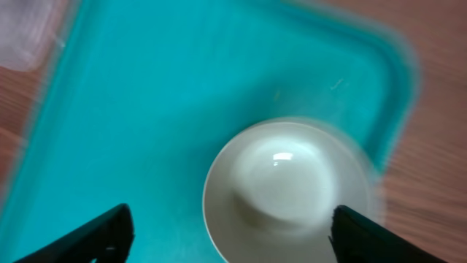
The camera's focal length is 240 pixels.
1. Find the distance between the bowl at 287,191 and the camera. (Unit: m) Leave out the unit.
0.211
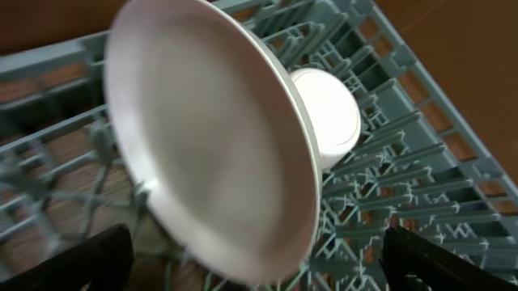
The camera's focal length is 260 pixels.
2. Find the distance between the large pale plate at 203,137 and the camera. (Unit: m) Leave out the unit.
0.181
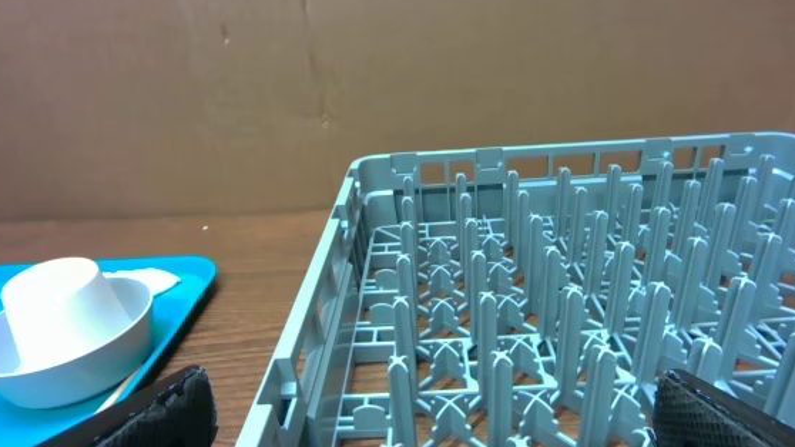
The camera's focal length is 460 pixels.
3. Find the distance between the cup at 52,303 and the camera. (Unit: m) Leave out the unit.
0.321
